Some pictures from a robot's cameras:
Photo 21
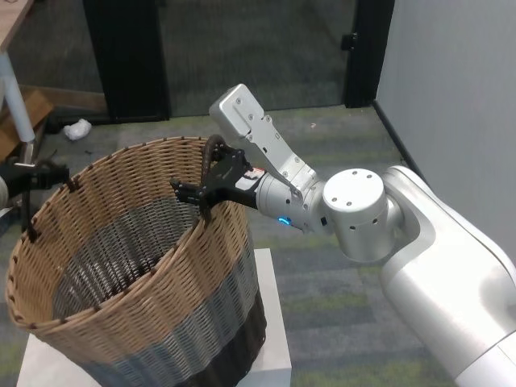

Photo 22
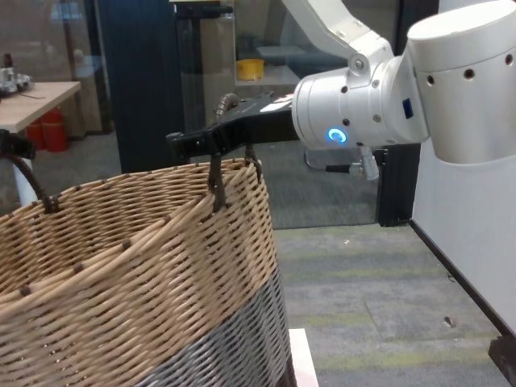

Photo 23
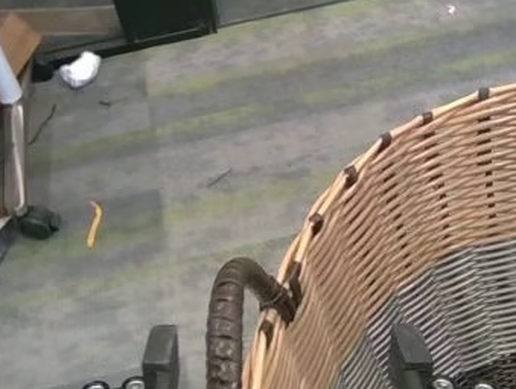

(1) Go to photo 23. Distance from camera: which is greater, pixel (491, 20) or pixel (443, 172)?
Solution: pixel (491, 20)
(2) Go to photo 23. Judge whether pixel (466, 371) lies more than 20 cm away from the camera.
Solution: yes
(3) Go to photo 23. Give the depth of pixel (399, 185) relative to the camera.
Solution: 37.5 cm
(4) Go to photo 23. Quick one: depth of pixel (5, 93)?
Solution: 142.0 cm
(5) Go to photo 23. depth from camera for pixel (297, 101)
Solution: 159.3 cm
